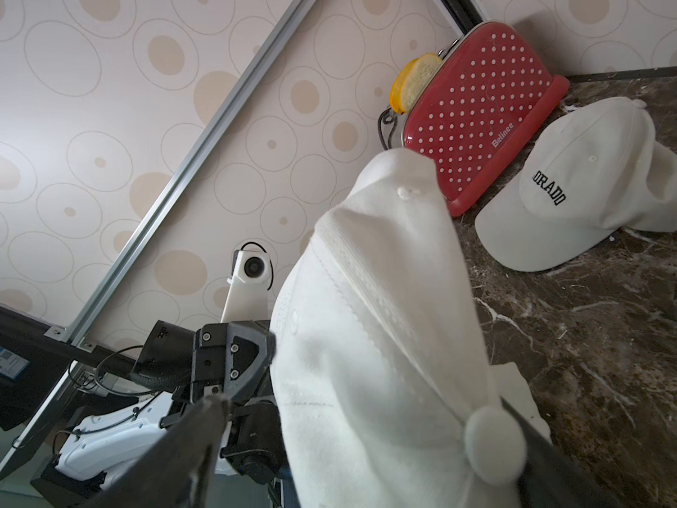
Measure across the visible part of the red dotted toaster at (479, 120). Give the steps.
Real span ≈ 18.5 cm
Edges: (432, 78), (517, 153)
Apparent span = √((517 - 432)² + (153 - 78)²) = 113 px
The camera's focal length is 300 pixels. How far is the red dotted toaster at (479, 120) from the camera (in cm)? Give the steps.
Depth = focal length · real span / apparent span = 300 · 18.5 / 113 = 49.1 cm
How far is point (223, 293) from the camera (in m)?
0.713
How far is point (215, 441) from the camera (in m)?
0.089
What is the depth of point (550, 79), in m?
0.495
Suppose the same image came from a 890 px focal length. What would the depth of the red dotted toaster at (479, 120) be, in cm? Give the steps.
Depth = focal length · real span / apparent span = 890 · 18.5 / 113 = 145.7 cm
